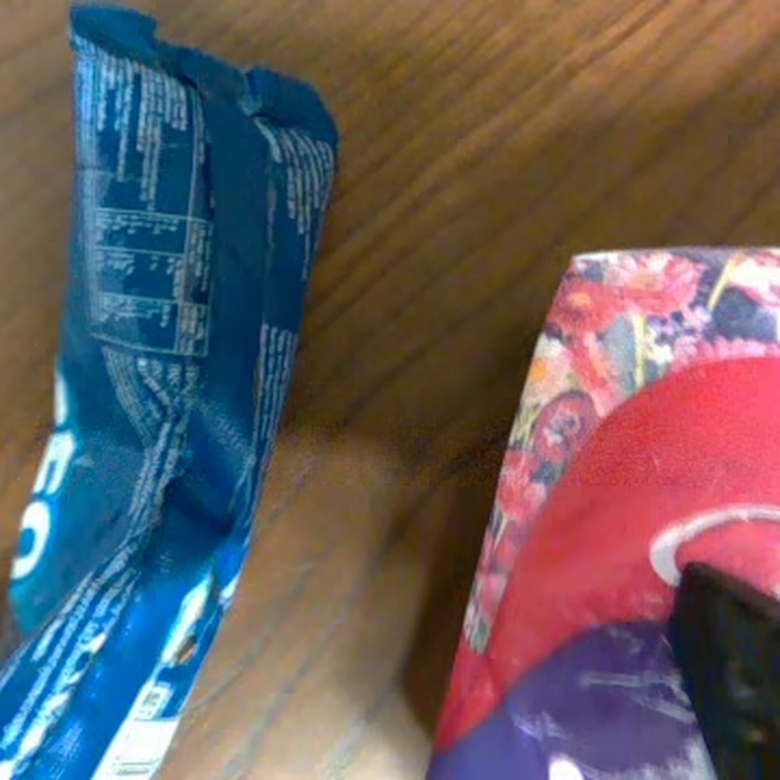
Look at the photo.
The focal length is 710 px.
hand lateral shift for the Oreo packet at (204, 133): Left by 2 centimeters
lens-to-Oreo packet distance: 13 centimeters
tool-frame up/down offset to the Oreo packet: Up by 6 centimeters
